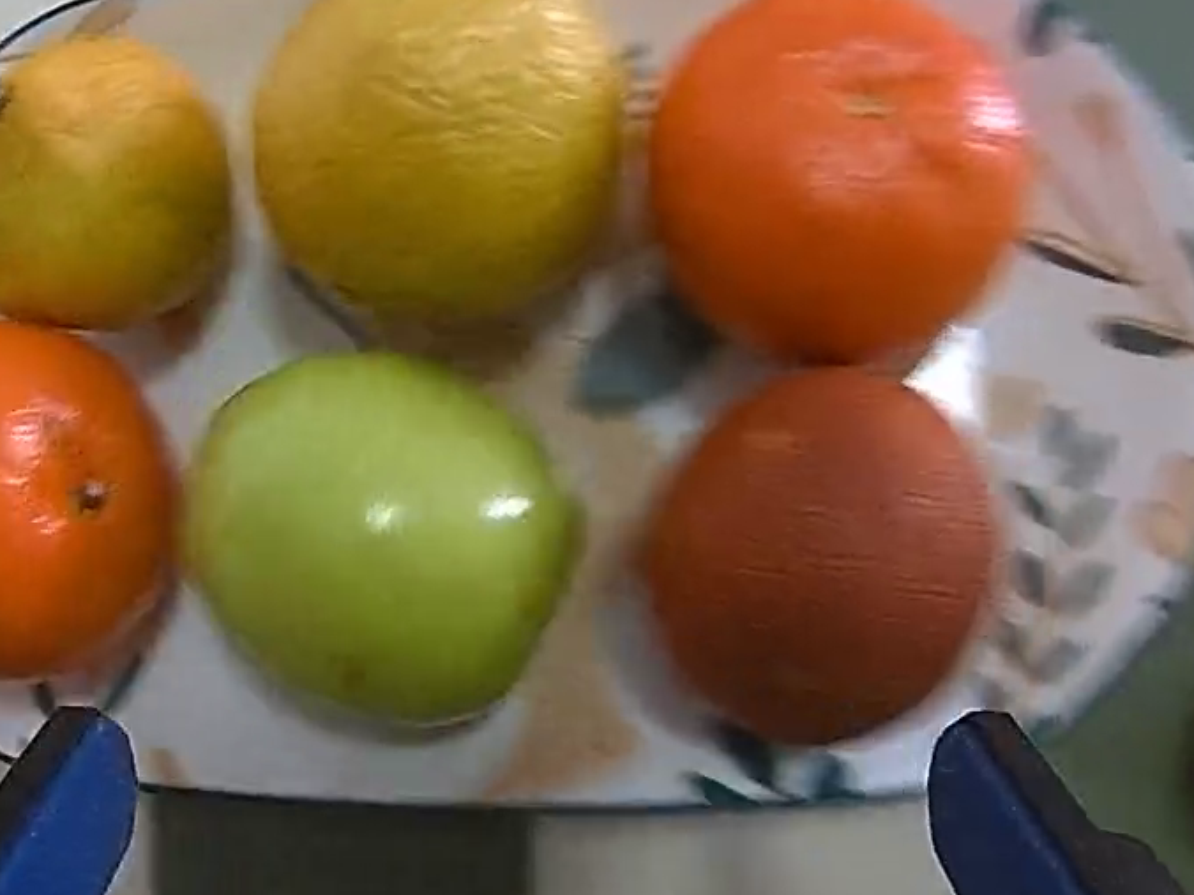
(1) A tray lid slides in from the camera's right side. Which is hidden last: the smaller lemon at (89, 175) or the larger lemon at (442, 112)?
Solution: The smaller lemon
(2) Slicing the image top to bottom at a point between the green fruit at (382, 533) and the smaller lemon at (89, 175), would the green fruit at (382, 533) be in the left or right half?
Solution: Right
